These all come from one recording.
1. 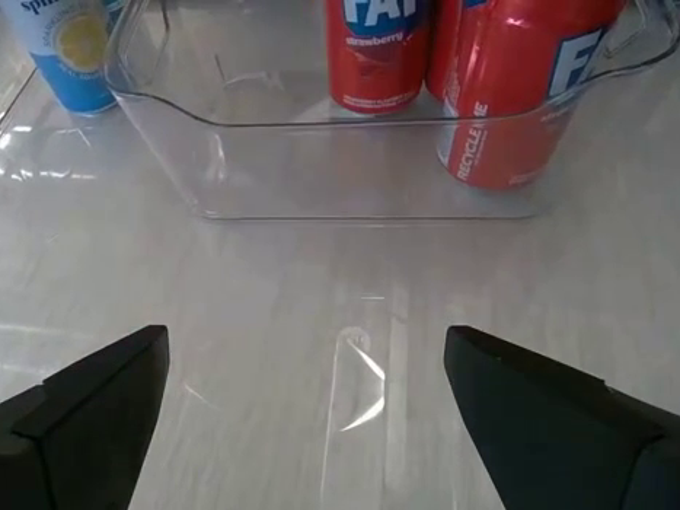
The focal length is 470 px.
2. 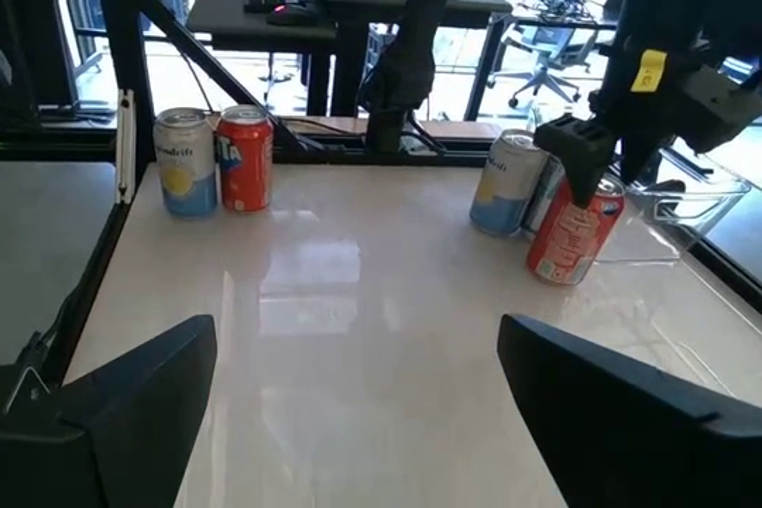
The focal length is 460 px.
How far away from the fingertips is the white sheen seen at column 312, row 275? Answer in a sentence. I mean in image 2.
From the fingertips, the distance to the white sheen seen at column 312, row 275 comes to 40.2 centimetres.

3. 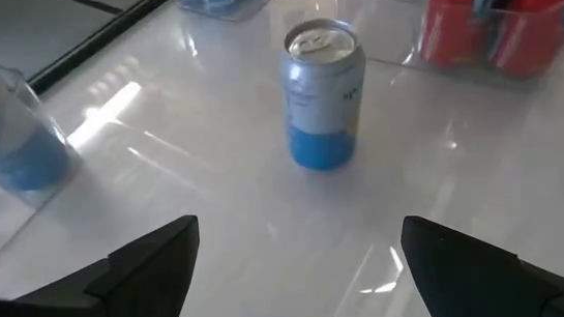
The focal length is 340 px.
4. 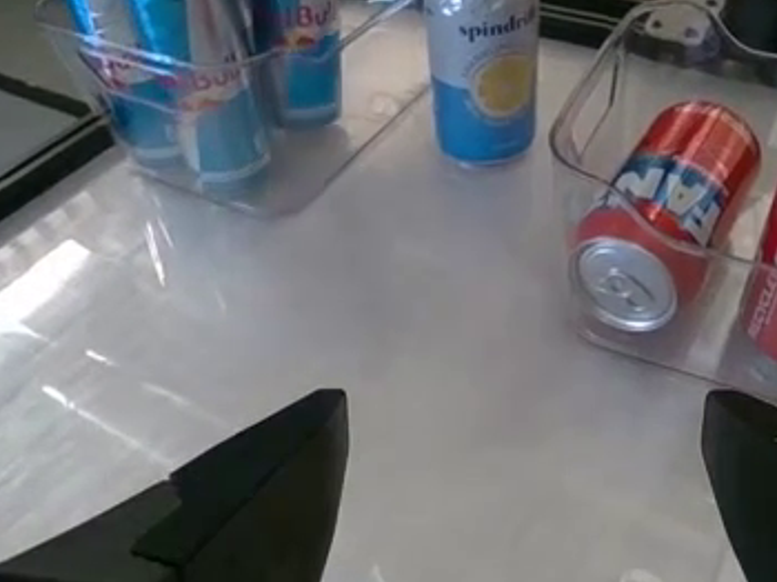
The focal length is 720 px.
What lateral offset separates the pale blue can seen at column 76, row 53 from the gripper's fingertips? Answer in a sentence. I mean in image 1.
Lining my fingers up with the pale blue can seen at column 76, row 53 takes a sideways move of 15.1 centimetres left.

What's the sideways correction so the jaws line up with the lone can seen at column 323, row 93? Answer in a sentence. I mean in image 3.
The side offset from the fingertips to the lone can seen at column 323, row 93 works out to 2.6 centimetres right.

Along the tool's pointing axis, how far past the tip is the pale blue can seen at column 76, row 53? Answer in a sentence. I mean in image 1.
The approach depth from the fingertips to the pale blue can seen at column 76, row 53 is about 26.9 centimetres.

